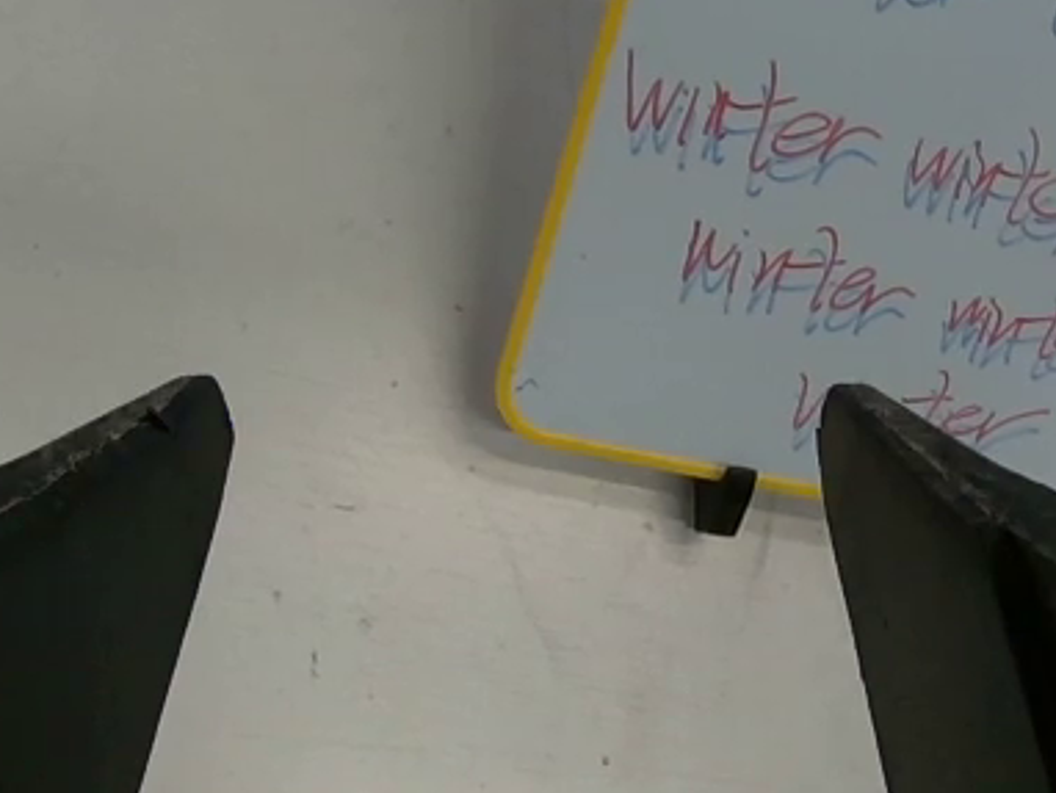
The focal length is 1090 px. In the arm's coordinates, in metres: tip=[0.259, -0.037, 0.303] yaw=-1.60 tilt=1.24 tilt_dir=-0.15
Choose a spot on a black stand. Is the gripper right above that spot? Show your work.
Black stand: at (722, 495)
Spot straight below the gripper: (280, 564)
Gap right in the image ≈ 0.170 m
Gap up in the image ≈ 0.030 m
Image right, in the arm's axes = (cos(yaw), sin(yaw)) = (cos(-1.60), sin(-1.60)) = (-0.029, -1.000)
Image up, in the arm's axes = (-sin(yaw), cos(yaw)) = (1.000, -0.029)
Move = gap right × image right + gap up × image up = 0.170 × (-0.029, -1.000) + 0.030 × (1.000, -0.029) = (0.025, -0.171) m
New position = tip + move = (0.259, -0.037) + (0.025, -0.171) = (0.284, -0.208) m
Distance to move = √(0.025² + (-0.171)²) = 0.173 m
Lined up (within 0.02 m)? 0.173 ≥ 0.02, so no
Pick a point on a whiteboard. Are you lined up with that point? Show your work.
Whiteboard: at (1004, 120)
Spot straight below the gripper: (280, 564)
Gap right in the image ≈ 0.244 m
Gap up in the image ≈ 0.164 m
Image right, in the arm's axes = (cos(yaw), sin(yaw)) = (cos(-1.60), sin(-1.60)) = (-0.029, -1.000)
Image up, in the arm's axes = (-sin(yaw), cos(yaw)) = (1.000, -0.029)
Move = gap right × image right + gap up × image up = 0.244 × (-0.029, -1.000) + 0.164 × (1.000, -0.029) = (0.157, -0.249) m
New position = tip + move = (0.259, -0.037) + (0.157, -0.249) = (0.416, -0.286) m
Distance to move = √(0.157² + (-0.249)²) = 0.294 m
Lined up (within 0.02 m)? 0.294 ≥ 0.02, so no
